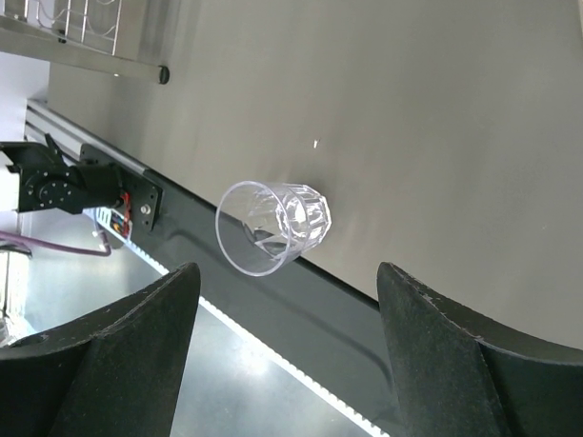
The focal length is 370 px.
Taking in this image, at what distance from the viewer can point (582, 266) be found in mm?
271

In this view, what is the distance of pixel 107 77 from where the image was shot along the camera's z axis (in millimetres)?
559

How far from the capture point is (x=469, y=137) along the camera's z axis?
0.302 m

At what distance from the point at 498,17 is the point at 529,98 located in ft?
0.218

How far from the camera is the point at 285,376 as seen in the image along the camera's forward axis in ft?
1.434

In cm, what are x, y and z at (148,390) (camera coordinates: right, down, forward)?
(-3.7, 4.5, 9.6)

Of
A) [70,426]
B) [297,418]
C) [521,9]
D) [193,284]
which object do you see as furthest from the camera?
[297,418]

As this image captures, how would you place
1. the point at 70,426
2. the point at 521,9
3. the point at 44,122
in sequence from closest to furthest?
the point at 70,426 → the point at 521,9 → the point at 44,122

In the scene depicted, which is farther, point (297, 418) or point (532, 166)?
point (297, 418)

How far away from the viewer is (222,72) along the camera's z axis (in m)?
0.436

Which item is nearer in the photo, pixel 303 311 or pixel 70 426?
pixel 70 426

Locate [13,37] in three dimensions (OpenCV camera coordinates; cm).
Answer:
(-26.0, -16.9, 35.0)

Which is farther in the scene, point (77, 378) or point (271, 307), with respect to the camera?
point (271, 307)

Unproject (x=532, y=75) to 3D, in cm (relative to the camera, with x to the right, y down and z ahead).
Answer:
(18.0, -10.7, 27.3)

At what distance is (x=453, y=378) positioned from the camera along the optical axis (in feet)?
0.252

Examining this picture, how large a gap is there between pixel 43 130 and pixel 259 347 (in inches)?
22.50

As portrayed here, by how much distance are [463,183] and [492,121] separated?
0.174 ft

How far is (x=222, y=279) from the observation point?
1.554 ft

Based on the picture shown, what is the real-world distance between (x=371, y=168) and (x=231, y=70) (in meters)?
0.203

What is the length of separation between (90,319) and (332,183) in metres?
0.307

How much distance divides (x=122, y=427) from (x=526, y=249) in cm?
30.6

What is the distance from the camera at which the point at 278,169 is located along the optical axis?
1.345 ft

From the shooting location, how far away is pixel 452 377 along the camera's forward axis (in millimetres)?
77
